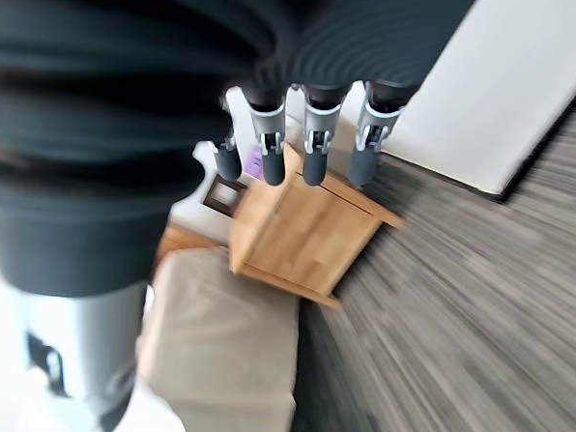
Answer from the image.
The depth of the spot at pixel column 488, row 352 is 0.572 m.
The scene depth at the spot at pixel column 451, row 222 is 0.768 m.
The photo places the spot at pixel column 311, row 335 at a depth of 1.005 m.
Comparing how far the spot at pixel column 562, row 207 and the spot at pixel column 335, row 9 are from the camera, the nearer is the spot at pixel column 335, row 9.
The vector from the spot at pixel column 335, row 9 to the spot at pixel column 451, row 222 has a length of 0.814 m.
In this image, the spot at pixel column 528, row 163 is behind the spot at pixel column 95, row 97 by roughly 0.618 m.
